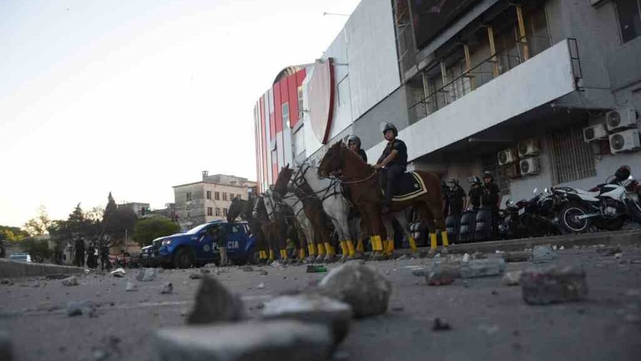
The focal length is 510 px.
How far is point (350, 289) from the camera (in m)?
2.562
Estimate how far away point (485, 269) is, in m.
4.293
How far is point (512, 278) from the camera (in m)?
3.471
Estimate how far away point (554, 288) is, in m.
2.510
